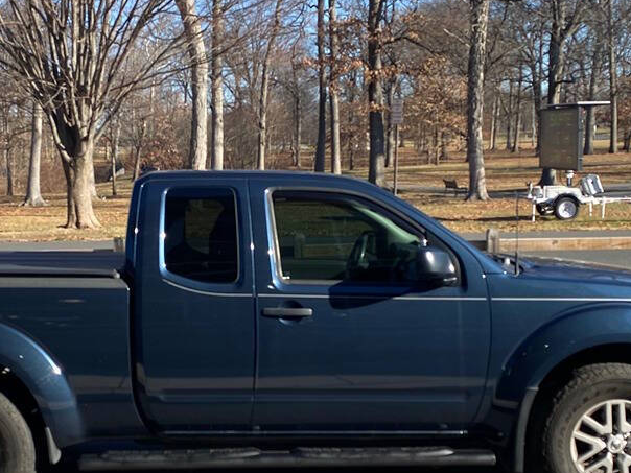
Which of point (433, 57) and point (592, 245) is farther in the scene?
point (433, 57)

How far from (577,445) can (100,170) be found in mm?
66861

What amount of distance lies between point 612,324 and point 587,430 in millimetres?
538

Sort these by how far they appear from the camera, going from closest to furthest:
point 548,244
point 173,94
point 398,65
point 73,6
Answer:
point 548,244
point 73,6
point 398,65
point 173,94

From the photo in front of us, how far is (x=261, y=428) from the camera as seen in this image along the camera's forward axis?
17.6ft

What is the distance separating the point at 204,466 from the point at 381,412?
91 centimetres

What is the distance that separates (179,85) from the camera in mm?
38694

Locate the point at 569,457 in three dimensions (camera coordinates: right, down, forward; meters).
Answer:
(1.23, 1.08, 5.38)

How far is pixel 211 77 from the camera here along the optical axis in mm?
27770

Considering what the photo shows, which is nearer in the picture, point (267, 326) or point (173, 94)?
point (267, 326)

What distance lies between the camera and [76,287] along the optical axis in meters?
5.16

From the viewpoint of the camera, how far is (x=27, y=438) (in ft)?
16.9

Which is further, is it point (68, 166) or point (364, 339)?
point (68, 166)

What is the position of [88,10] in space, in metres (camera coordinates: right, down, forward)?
(-4.37, -4.34, 20.64)

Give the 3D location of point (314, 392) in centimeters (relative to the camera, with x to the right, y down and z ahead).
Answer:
(0, 76, 530)

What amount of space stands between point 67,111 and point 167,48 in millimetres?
2438

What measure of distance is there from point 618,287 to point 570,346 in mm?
450

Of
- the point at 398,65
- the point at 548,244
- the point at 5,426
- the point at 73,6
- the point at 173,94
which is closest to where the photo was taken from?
the point at 5,426

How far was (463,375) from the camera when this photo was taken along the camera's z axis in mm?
5349

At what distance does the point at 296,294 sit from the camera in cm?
529

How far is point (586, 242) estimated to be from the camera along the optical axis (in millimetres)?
13219

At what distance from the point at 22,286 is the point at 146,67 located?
1698 cm

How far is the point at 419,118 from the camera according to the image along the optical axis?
61366 mm
